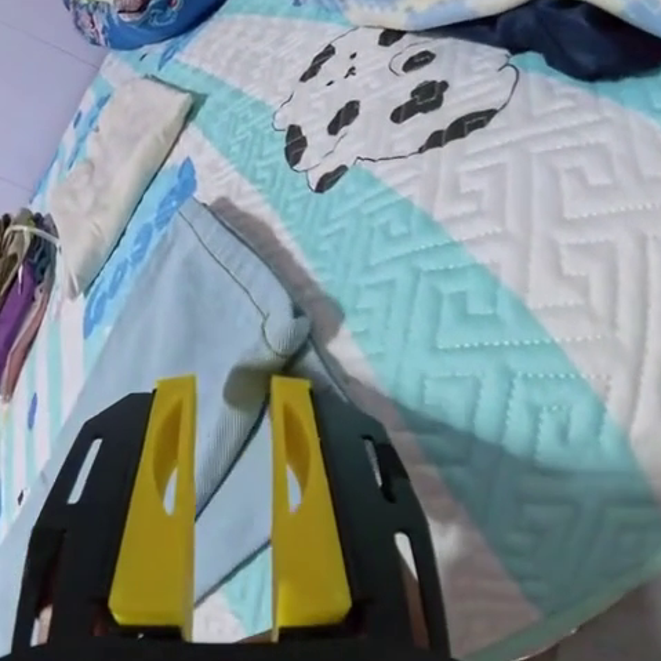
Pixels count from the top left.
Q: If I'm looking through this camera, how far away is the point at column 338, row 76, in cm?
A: 26.7 centimetres
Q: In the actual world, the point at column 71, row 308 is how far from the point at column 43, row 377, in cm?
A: 12.6 centimetres
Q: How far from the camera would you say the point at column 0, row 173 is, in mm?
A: 1093 millimetres
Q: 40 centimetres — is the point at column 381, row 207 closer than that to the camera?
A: yes
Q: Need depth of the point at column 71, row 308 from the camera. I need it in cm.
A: 47.2 centimetres
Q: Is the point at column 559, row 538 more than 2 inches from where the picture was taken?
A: yes
